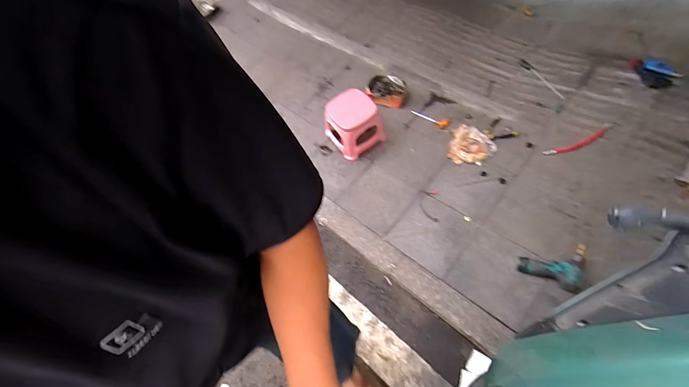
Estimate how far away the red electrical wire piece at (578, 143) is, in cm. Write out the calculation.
Endpoints: (544, 155), (613, 125)
Actual size ~ 33.5 cm
Size in the image = sqrt((613 - 544)**2 + (155 - 125)**2) = 75 px
Focal length ~ 300 px
Distance = focal length * actual size / size in the image = 300 * 33.5 / 75 = 134.0 cm
